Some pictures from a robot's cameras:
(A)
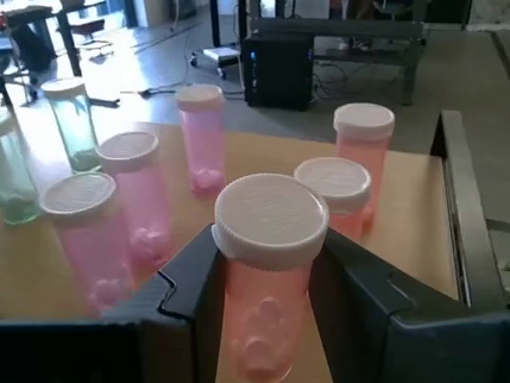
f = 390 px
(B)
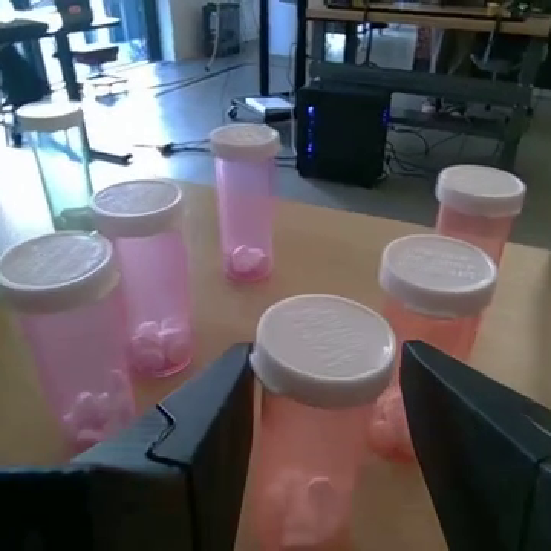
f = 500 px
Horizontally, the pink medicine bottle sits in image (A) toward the left.
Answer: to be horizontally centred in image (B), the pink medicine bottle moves right.
